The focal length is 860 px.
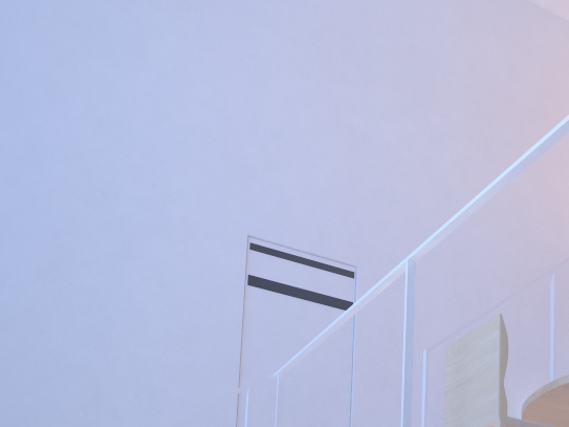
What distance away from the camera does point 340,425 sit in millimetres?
2683

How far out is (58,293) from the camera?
2538 millimetres

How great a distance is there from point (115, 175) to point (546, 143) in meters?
1.66

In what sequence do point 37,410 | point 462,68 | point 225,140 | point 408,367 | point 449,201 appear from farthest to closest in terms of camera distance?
point 462,68
point 449,201
point 225,140
point 37,410
point 408,367

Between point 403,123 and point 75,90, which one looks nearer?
point 75,90

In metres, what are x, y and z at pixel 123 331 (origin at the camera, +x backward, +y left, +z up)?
(-2.55, 0.46, -0.32)

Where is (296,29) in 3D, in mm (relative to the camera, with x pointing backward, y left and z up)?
(-3268, -50, 546)

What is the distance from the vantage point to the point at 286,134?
121 inches

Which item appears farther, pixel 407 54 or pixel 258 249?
pixel 407 54

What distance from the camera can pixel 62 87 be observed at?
9.29 feet

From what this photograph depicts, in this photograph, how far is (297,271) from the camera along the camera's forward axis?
287 cm

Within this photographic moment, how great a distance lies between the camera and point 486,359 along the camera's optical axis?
64.6 inches

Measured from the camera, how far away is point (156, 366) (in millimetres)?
2544

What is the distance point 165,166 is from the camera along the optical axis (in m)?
2.85

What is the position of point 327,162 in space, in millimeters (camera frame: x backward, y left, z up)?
(-3093, -142, 152)

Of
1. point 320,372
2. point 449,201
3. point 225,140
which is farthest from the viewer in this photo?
point 449,201

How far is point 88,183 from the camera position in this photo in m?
2.73

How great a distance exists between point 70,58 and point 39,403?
1016 millimetres

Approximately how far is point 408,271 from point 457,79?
1943 millimetres

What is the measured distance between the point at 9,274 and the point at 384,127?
1373 mm

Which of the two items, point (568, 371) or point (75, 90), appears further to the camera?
point (568, 371)

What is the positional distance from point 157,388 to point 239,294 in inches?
16.1

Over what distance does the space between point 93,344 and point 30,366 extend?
0.18 metres
